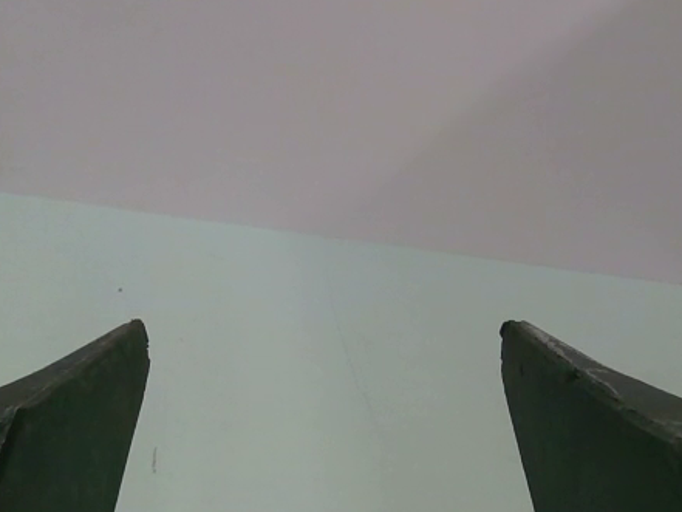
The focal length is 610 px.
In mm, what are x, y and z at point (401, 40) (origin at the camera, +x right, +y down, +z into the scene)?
(69, -247, 698)

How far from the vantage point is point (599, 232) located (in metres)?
0.905

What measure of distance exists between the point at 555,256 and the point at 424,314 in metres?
0.292

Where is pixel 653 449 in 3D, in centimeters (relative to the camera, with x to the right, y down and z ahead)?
(4.2, 2.6, 8.2)

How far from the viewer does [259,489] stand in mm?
481

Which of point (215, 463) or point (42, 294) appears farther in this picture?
point (42, 294)

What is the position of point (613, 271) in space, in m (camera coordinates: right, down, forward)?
(0.427, 0.025, 0.952)

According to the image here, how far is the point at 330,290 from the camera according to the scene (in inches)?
28.91

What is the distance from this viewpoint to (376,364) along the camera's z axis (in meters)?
0.645

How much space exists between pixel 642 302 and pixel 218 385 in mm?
661

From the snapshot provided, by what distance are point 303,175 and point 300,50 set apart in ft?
0.519

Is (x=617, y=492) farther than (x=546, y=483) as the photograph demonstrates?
No

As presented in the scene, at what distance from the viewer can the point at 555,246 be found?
0.908 meters

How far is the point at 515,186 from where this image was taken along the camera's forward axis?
2.740 ft

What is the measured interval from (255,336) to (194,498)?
204 mm

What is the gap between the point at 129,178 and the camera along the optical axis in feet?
2.435

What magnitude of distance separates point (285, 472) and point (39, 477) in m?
0.434

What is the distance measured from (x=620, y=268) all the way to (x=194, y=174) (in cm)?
66.5

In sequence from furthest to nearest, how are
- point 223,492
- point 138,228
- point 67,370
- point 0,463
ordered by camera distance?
point 138,228, point 223,492, point 67,370, point 0,463

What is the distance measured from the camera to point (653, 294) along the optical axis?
0.936m

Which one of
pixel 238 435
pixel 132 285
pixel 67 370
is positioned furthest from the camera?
pixel 132 285

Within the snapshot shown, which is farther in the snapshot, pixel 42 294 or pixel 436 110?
pixel 436 110

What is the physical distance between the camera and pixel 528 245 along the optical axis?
89.8cm
